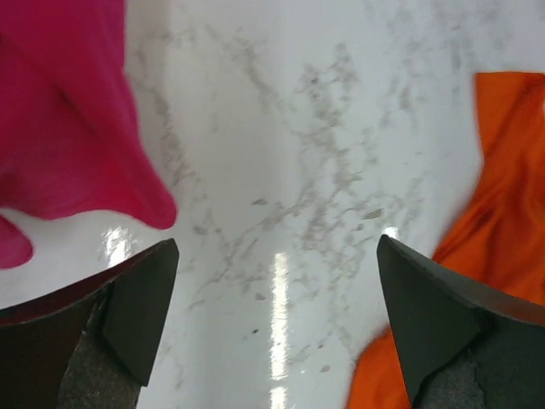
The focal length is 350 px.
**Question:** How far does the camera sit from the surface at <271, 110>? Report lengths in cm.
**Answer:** approximately 35.0 centimeters

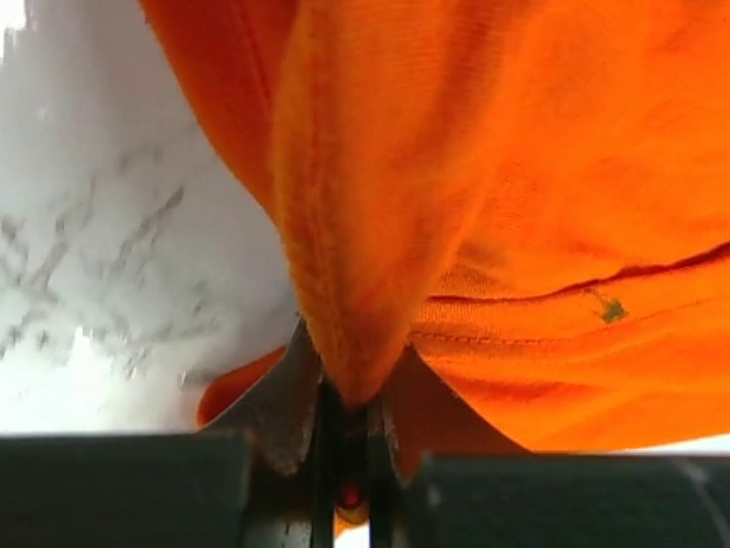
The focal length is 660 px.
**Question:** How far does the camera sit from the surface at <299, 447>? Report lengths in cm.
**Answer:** approximately 7.3 centimeters

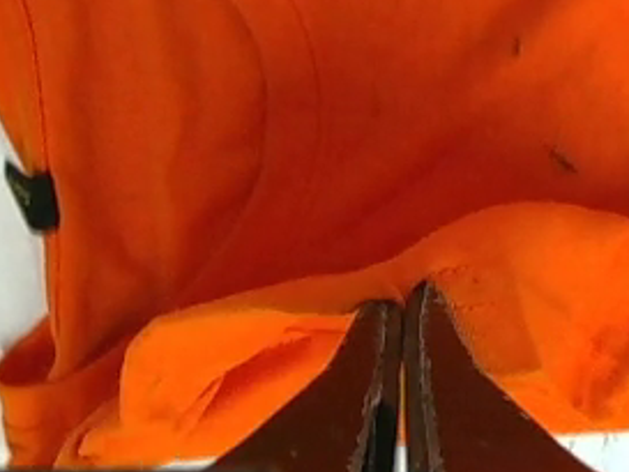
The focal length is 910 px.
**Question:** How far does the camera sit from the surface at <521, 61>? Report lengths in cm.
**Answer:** approximately 26.3 centimeters

